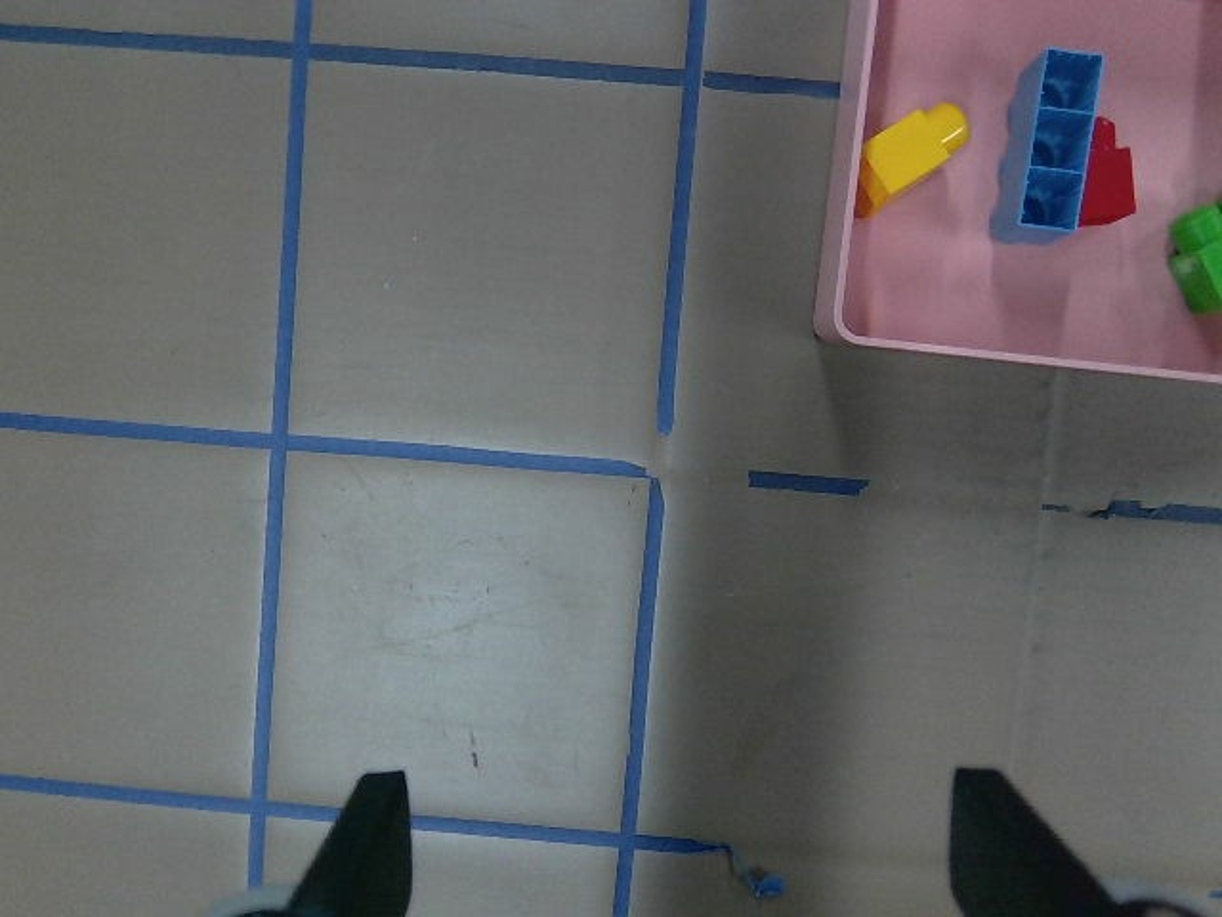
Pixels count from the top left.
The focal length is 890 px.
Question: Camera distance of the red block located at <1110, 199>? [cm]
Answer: Close to 50.3 centimetres.

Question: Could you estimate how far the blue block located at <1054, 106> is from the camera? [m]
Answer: Somewhere near 0.505 metres.

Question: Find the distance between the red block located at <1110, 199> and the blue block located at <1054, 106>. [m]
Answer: Roughly 0.062 metres.

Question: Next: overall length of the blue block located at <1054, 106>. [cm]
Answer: close to 10.3 centimetres

